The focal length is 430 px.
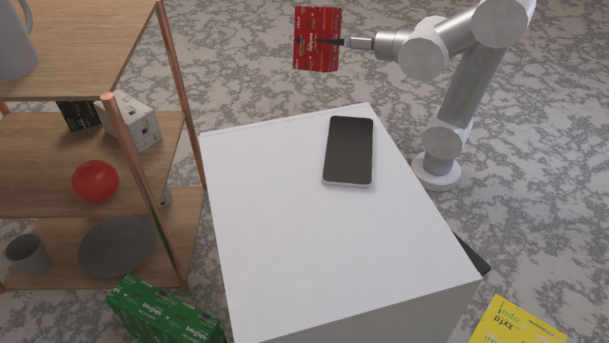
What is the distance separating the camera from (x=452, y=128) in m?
1.05

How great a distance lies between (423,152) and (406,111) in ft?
0.79

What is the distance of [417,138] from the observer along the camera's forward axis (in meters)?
1.36

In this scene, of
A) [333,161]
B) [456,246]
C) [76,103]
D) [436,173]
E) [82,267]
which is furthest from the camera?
[436,173]

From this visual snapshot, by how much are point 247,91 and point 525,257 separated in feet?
3.36

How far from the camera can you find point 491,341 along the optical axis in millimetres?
886

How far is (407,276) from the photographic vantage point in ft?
1.70

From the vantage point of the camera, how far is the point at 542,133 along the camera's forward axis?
4.498 feet

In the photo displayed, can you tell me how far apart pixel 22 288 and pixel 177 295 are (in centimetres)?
36.2

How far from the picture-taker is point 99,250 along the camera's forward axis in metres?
1.06

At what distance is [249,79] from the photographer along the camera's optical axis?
5.229ft

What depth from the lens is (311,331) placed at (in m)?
0.48

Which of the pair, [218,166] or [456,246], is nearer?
[456,246]

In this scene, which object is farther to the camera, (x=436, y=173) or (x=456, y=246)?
(x=436, y=173)

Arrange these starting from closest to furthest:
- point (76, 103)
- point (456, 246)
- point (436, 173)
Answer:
point (456, 246) → point (76, 103) → point (436, 173)

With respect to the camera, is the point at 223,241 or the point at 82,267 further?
the point at 82,267

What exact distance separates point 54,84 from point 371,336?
1.872 feet

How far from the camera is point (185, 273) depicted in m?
1.02

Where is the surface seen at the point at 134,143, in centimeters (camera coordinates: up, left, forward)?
(5.9, 35.6, 89.4)

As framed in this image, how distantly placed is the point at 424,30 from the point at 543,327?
2.236 ft

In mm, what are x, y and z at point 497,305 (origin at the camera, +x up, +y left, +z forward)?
(-296, -424, 941)

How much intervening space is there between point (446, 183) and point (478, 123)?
348 mm

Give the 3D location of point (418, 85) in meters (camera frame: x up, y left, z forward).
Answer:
(0.314, -0.416, 1.560)
